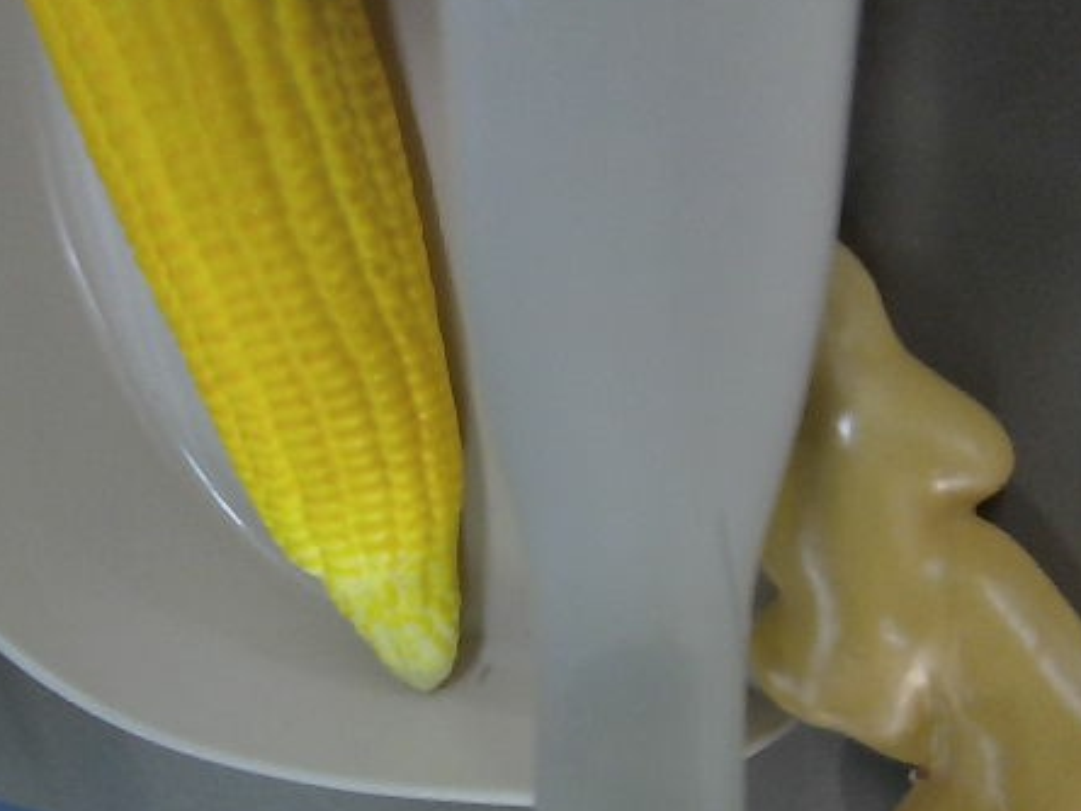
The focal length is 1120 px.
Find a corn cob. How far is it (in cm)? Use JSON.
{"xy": [224, 86], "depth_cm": 16.9}
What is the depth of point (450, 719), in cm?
21.5
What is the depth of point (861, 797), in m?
0.217
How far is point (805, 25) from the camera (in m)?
0.131
